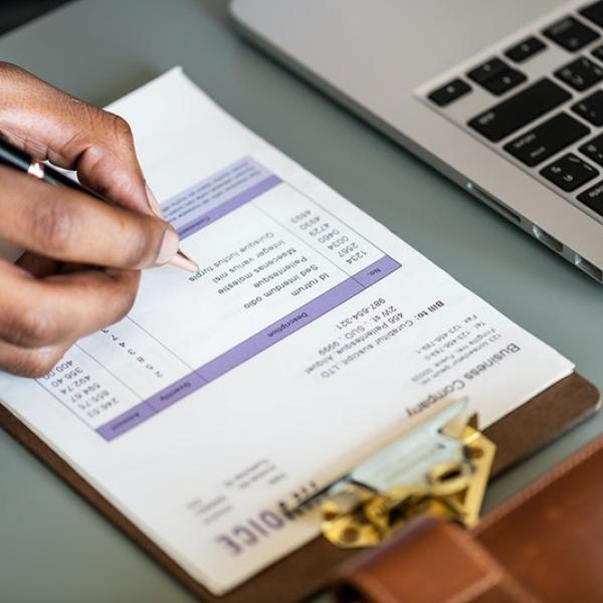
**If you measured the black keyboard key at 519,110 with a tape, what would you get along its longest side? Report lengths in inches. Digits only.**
1.5

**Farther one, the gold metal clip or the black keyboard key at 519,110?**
black keyboard key

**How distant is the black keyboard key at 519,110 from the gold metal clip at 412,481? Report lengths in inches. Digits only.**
7.2

